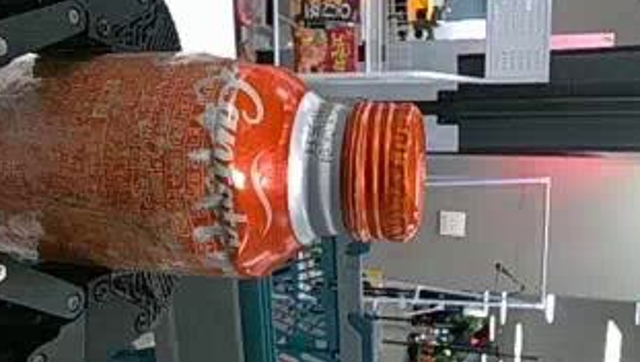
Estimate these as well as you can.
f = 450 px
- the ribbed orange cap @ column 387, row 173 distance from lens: 12 cm
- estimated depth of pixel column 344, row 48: 147 cm
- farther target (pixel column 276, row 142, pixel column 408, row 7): pixel column 408, row 7
